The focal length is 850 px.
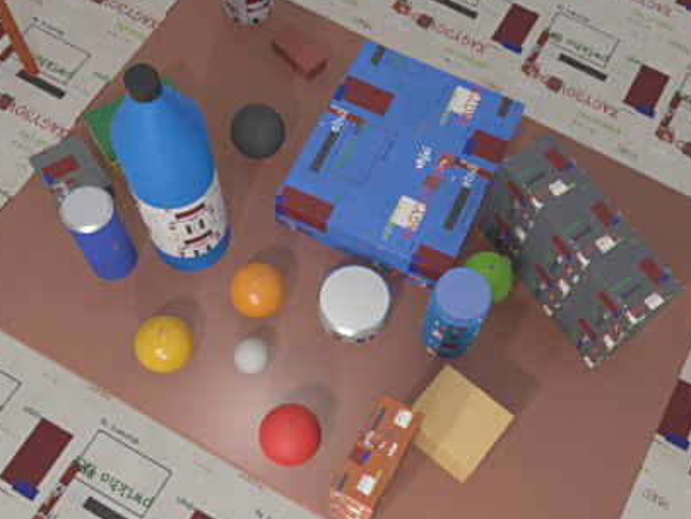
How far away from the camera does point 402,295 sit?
993 mm

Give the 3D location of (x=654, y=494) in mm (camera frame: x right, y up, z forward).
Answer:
(603, -458, 1629)

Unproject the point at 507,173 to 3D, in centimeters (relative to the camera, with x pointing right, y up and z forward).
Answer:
(17.1, 9.1, 89.7)

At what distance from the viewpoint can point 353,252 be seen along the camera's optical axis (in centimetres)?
100.0

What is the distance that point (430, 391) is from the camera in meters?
0.876

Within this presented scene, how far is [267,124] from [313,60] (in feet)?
0.456

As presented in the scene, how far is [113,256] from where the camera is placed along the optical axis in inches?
36.83

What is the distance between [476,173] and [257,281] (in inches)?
11.22

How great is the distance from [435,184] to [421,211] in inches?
1.57

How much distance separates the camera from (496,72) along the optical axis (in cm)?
202.6

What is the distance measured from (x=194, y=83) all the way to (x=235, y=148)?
11.1 cm

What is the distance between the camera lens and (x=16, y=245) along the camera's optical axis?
100.6cm

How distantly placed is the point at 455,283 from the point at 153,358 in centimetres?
32.8

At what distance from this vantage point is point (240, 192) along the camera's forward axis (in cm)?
104.2

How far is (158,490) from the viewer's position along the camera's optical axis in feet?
5.290

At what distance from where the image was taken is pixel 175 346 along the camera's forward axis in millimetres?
907

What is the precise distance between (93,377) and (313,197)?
1.030 feet

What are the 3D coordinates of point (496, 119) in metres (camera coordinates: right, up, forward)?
(0.183, 0.170, 1.026)
